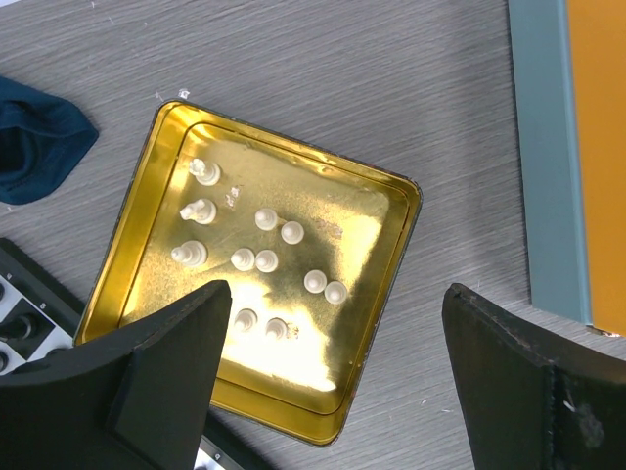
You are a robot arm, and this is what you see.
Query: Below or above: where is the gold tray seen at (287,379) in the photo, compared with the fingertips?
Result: Below
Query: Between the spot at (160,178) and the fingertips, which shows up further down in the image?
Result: The fingertips
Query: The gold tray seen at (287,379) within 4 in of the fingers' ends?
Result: No
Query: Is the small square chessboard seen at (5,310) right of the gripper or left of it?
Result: Left
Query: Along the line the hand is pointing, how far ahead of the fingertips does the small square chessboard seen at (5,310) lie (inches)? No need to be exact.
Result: 3 in
